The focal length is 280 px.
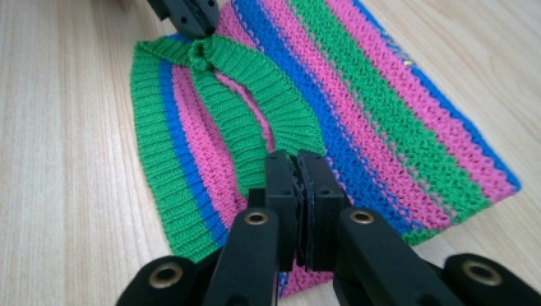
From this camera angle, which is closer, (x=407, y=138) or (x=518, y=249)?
(x=407, y=138)

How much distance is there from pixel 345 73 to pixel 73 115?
0.14m

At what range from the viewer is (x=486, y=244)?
129 mm

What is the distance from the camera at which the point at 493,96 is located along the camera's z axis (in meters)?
0.18

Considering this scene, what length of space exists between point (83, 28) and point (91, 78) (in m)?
0.04

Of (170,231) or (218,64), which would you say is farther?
(218,64)

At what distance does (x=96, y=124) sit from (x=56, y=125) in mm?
20

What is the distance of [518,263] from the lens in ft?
0.41

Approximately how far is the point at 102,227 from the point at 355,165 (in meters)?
0.11

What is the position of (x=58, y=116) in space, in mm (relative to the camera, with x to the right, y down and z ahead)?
(-112, -19, 146)

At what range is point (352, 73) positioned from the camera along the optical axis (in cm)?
12.9

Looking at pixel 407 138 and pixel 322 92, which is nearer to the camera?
pixel 407 138

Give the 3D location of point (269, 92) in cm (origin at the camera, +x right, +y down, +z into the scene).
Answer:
(0.0, -2.9, 13.4)

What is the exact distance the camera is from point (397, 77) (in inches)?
4.60

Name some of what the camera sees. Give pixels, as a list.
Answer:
- green band [268, 96]

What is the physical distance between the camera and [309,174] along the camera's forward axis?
8.5cm

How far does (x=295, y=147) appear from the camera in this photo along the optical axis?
11.1 centimetres

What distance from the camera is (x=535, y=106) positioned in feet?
0.57
